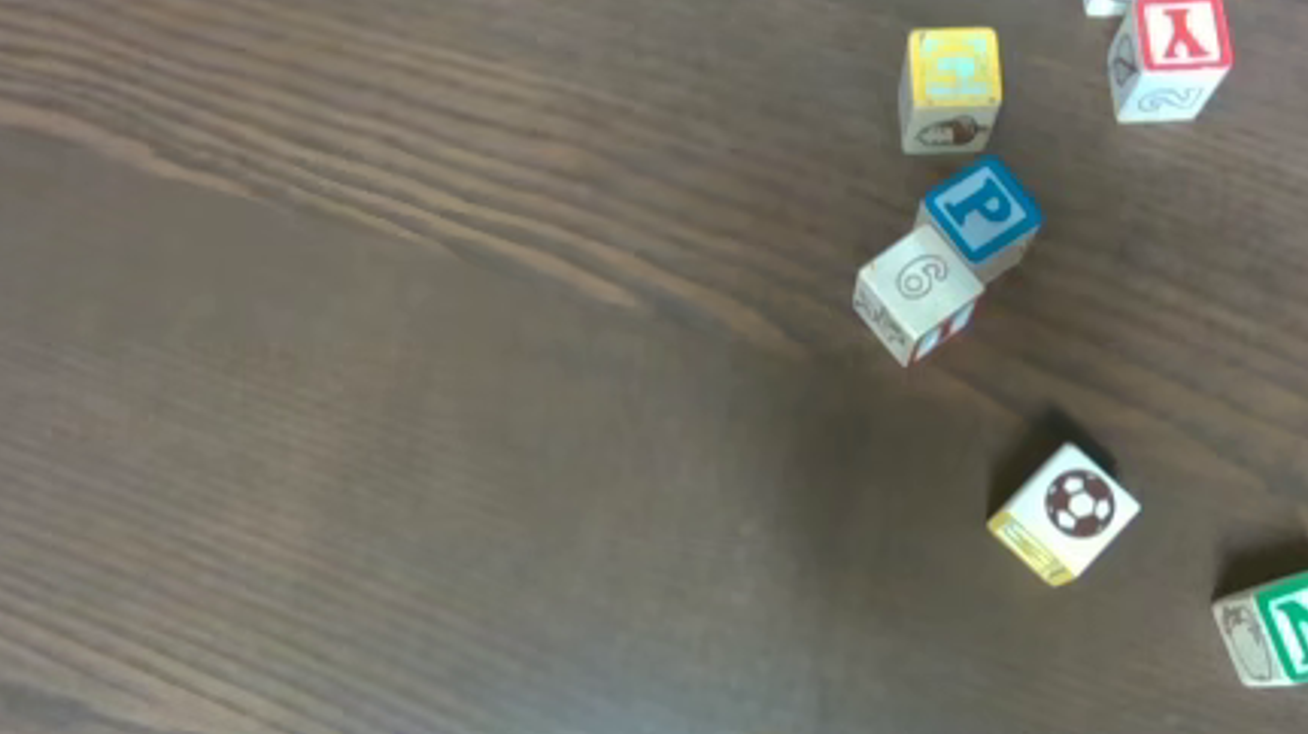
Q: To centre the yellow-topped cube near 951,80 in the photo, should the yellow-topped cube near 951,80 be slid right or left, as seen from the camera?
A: Left.
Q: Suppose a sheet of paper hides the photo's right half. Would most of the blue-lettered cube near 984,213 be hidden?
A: Yes.
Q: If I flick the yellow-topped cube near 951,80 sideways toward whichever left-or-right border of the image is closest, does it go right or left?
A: Right.
